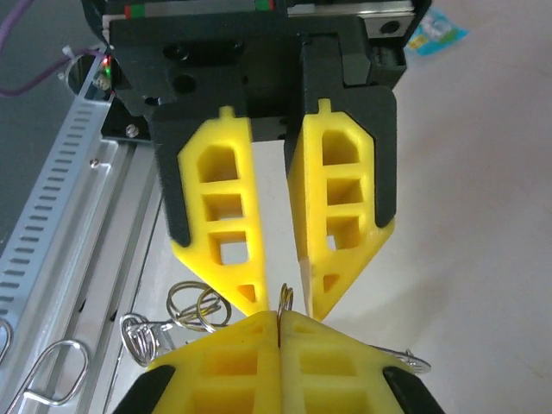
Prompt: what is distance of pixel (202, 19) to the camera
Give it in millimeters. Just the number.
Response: 93

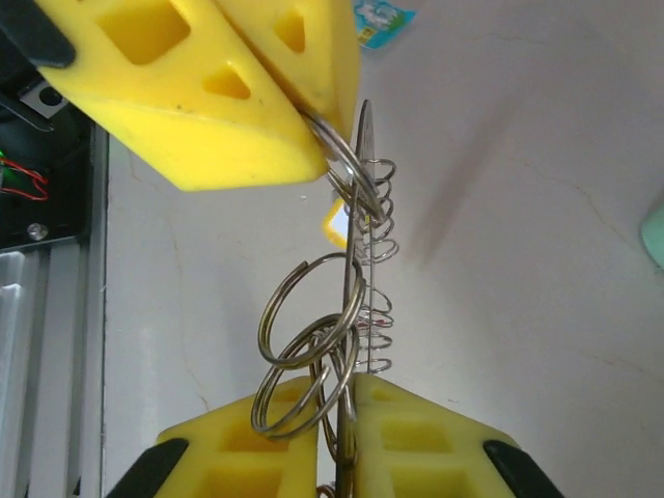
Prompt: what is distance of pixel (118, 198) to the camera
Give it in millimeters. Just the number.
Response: 345

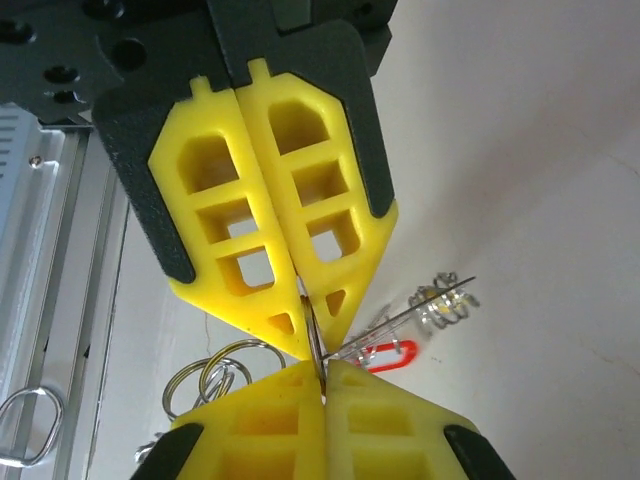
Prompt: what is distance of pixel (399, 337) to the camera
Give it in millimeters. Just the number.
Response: 274

